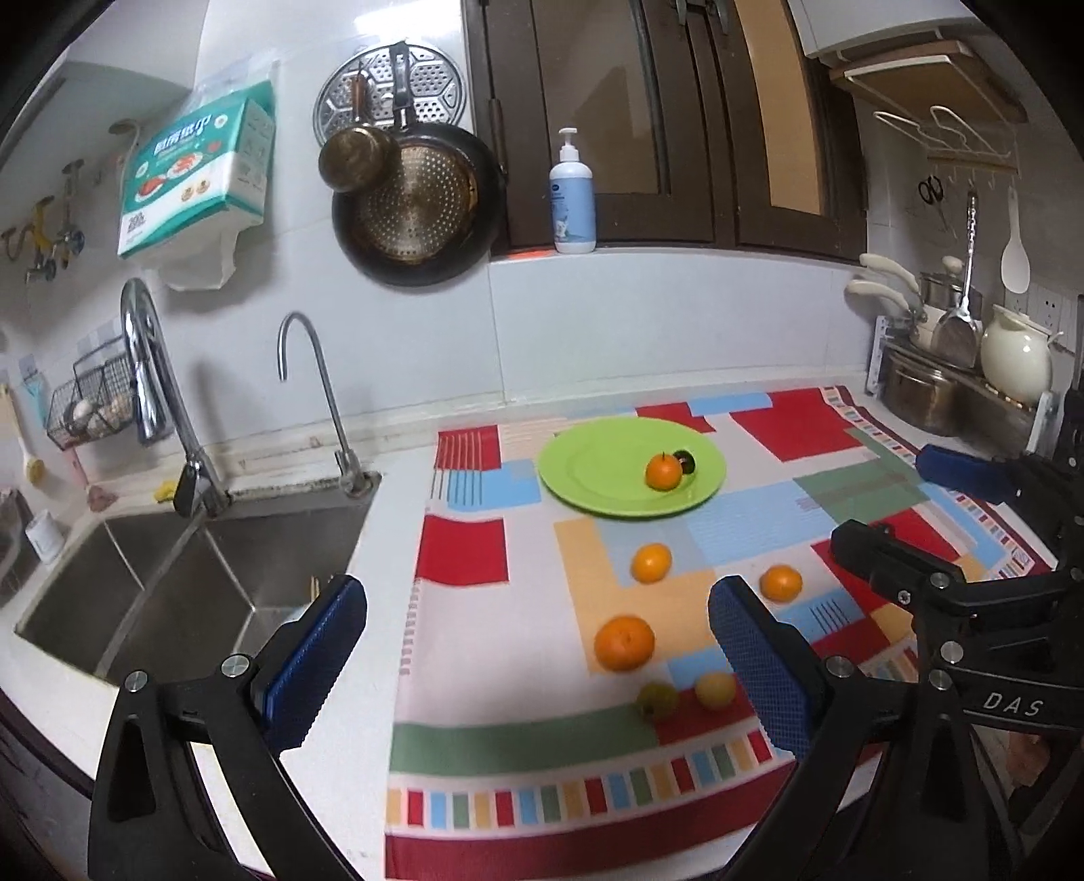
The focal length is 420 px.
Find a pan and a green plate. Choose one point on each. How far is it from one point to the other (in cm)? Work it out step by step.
Pan: at (415, 230), depth ≈ 43.3 cm
Green plate: at (593, 466), depth ≈ 49.4 cm
Difference in the image plane ≈ 35.5 cm
Depth difference = 49.4 - 43.3 = 6.1 cm
Distance = sqrt(difference in the image plane^2 + depth difference^2) = sqrt(35.5^2 + 6.1^2) = 36.0 cm
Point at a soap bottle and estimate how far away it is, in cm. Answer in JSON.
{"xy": [570, 179], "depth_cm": 45.8}
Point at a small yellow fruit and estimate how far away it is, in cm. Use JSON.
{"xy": [656, 701], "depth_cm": 21.5}
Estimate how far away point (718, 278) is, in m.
0.538
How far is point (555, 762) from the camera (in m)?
0.205
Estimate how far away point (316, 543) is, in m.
0.526
